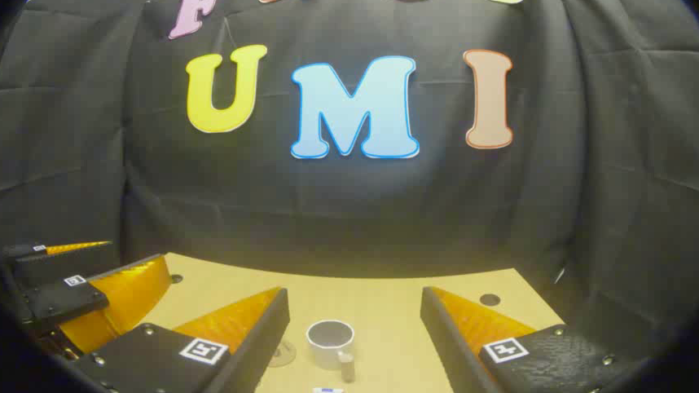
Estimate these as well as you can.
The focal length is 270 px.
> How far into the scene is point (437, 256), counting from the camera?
69.6 centimeters
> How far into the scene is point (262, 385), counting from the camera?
29.8 centimeters
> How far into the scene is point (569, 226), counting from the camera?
61.6 centimeters
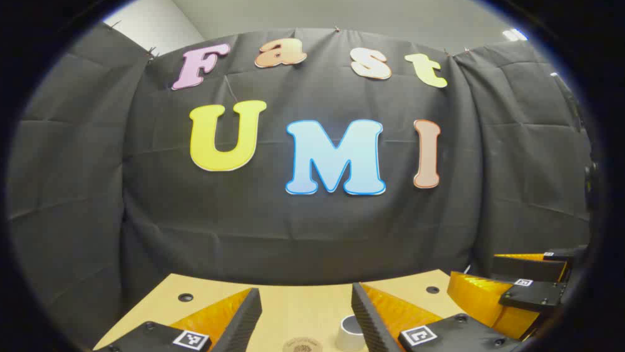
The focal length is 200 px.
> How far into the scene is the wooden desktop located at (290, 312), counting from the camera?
50.7 centimeters
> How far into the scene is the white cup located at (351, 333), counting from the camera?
29.7 centimeters
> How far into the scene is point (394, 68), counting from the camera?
107.6 centimeters
